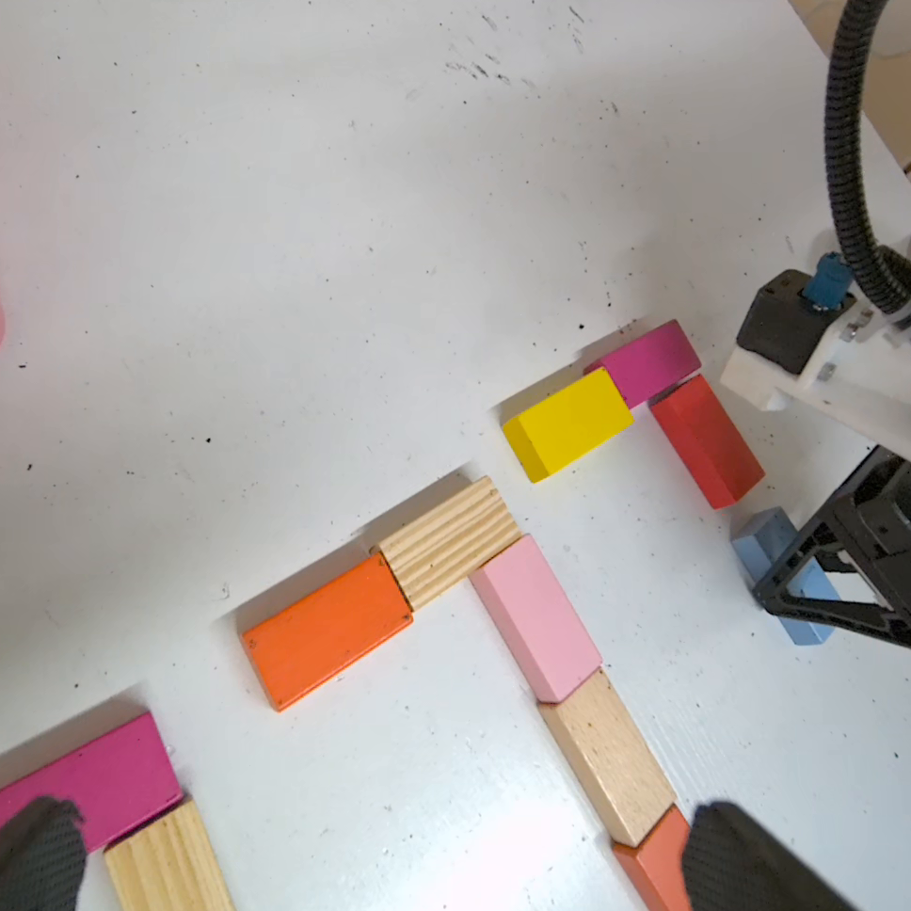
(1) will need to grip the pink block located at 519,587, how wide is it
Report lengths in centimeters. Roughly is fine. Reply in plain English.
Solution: In reality, the pink block located at 519,587 is 3 centimeters wide.
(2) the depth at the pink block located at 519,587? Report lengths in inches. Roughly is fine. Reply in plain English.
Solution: The pink block located at 519,587 is at a depth of 10 inches.
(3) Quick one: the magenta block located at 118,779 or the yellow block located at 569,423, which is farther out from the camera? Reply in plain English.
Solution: As for the yellow block located at 569,423 and the magenta block located at 118,779, the farther away is the yellow block.
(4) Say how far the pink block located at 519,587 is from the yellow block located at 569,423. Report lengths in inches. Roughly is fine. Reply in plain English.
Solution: The direct distance between the pink block located at 519,587 and the yellow block located at 569,423 works out to 3 inches.
